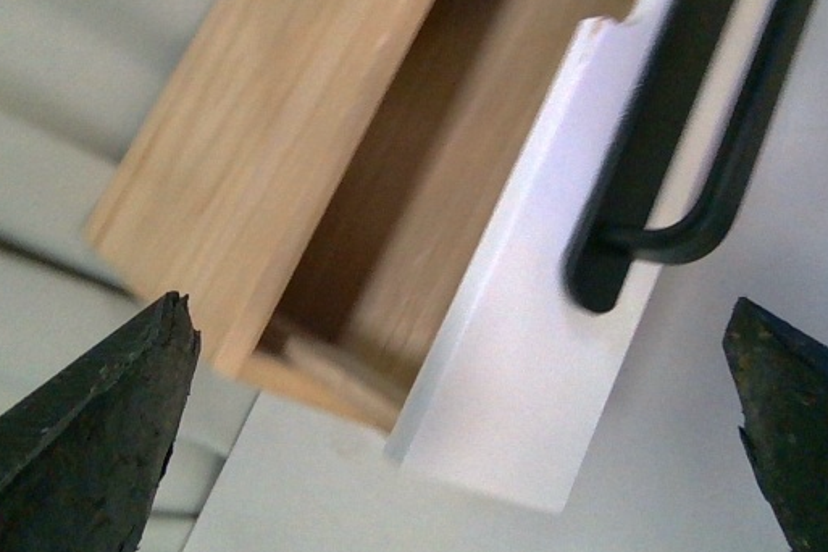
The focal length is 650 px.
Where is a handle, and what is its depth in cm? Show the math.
Location: (618, 238)
Endpoints: (663, 34), (781, 82)
Size in the image = √((781 - 663)² + (82 - 34)²) = 127 px
Real size ≈ 3.8 cm
Distance from the camera = focal length × real size / size in the image = 650 × 3.8 / 127 = 19.4 cm
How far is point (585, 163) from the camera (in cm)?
18.8
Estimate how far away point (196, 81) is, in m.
0.409
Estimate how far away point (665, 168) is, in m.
0.201
